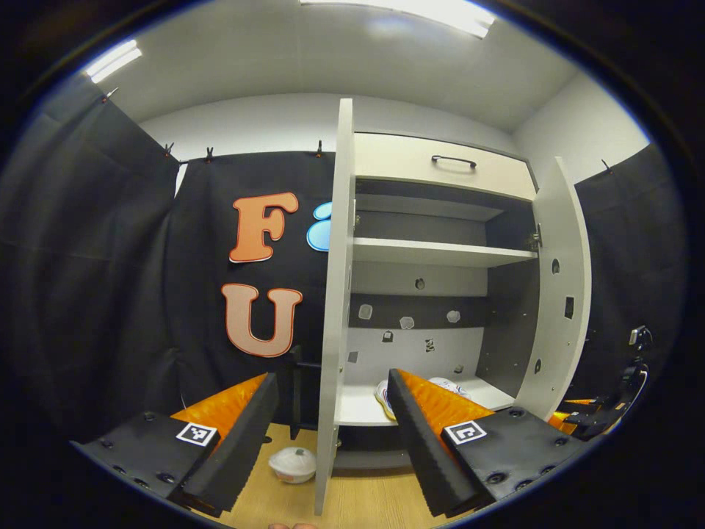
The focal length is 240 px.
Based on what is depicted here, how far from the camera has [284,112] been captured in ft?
4.094

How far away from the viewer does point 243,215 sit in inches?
34.81

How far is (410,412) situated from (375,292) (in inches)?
25.66

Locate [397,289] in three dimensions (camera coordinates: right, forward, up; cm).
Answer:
(14.6, 74.4, -9.2)

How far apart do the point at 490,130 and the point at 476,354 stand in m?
2.259

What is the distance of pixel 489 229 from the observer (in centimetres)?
75.0

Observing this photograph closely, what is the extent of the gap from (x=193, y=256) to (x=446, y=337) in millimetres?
1045

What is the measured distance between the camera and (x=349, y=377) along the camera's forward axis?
0.702 metres

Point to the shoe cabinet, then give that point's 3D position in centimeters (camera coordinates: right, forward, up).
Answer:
[443, 253], at (23.1, 56.5, 3.1)

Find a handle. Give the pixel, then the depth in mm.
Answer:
[454, 160], 520 mm

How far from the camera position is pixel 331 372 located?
0.197m

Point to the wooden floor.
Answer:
(369, 499)

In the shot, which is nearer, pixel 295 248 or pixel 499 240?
pixel 499 240

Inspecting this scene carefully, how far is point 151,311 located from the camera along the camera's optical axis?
26.35 inches

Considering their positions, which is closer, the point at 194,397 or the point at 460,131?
the point at 194,397

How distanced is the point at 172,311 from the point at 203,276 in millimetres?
224

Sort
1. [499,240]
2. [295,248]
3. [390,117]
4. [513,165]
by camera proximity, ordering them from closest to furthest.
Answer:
[513,165], [499,240], [295,248], [390,117]

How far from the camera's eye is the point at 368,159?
0.517 metres

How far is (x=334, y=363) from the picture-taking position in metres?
0.198

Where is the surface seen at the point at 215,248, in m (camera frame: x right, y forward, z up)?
(-0.564, 0.852, 0.076)
